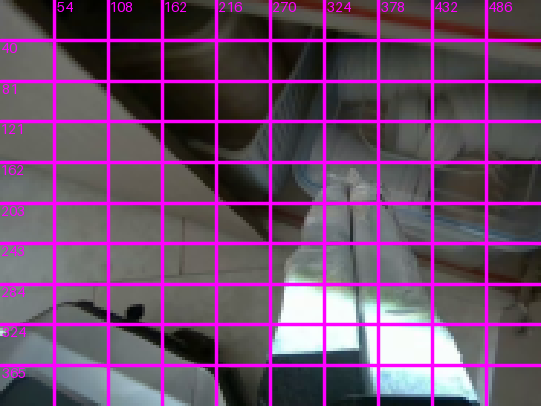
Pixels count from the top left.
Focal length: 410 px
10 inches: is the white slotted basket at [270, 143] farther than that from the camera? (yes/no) yes
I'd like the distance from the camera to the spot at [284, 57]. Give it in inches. 22.9 inches
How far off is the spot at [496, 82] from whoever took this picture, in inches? 19.2 inches
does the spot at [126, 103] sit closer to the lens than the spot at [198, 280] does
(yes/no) yes
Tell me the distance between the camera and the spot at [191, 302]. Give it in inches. 31.8 inches
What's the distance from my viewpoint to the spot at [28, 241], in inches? 37.5 inches
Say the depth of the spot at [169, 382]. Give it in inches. 19.6 inches
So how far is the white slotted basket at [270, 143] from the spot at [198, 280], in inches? 13.9 inches
